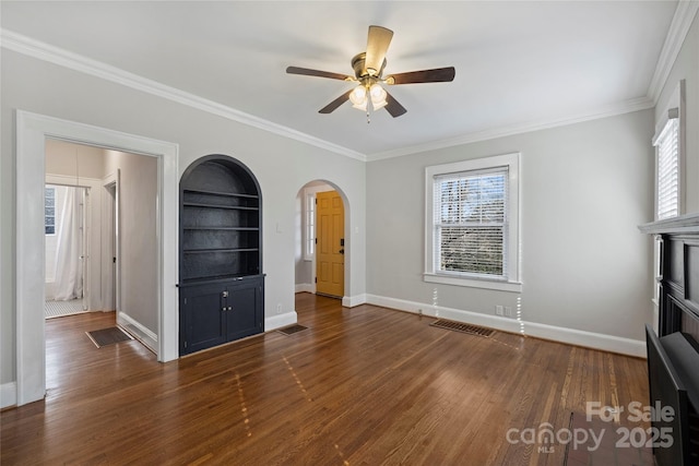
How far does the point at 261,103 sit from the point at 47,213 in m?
5.72

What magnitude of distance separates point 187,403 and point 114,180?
13.1 feet

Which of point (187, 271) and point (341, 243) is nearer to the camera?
point (187, 271)

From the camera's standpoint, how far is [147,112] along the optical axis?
2.94 meters

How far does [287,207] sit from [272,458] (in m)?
3.05

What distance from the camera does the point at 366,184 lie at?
564 cm

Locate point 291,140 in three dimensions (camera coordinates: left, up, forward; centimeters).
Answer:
(84, 134, 429)

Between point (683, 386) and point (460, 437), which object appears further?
point (460, 437)

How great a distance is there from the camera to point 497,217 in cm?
416

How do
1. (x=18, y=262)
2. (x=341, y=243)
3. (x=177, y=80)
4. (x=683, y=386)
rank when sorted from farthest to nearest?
(x=341, y=243) → (x=177, y=80) → (x=18, y=262) → (x=683, y=386)

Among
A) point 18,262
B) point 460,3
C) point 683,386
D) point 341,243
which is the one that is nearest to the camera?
point 683,386

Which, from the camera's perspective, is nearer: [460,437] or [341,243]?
[460,437]

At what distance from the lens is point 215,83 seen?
2928 millimetres

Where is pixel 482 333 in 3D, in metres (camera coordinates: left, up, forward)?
(-1.77, -1.34, 3.96)

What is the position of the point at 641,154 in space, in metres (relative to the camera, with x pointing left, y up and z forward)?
(-3.14, 0.84, 3.20)

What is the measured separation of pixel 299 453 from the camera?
182 centimetres

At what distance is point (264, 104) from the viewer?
338 centimetres

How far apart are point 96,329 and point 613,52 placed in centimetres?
648

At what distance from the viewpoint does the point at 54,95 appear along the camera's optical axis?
8.00 feet

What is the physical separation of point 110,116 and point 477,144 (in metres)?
4.34

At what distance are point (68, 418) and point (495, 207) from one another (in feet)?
15.9

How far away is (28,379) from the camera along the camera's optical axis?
7.53 feet

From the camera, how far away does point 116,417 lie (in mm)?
2152
